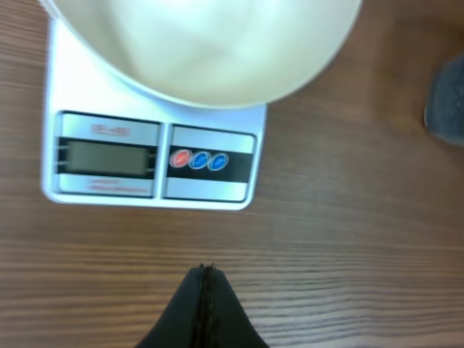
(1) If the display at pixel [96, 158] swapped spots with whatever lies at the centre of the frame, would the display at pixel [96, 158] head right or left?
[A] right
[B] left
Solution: [A]
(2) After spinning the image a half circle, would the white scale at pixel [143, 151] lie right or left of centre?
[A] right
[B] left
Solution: [A]
